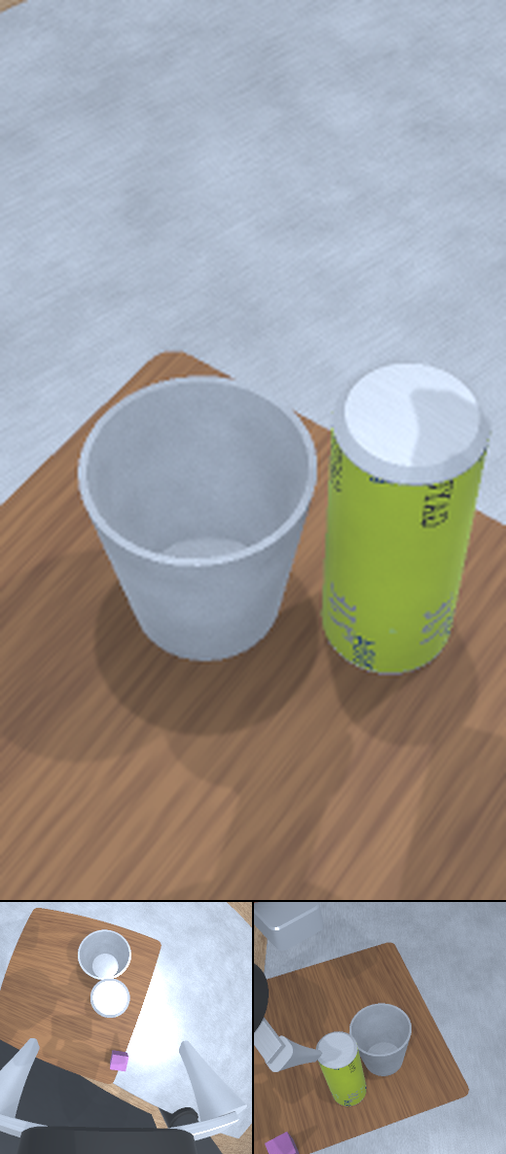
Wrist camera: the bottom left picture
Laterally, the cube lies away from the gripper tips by 1.9 centimeters to the right.
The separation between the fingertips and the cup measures 27.0 centimeters.
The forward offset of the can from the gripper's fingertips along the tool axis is 10.8 centimeters.
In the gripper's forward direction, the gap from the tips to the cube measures 13.4 centimeters.
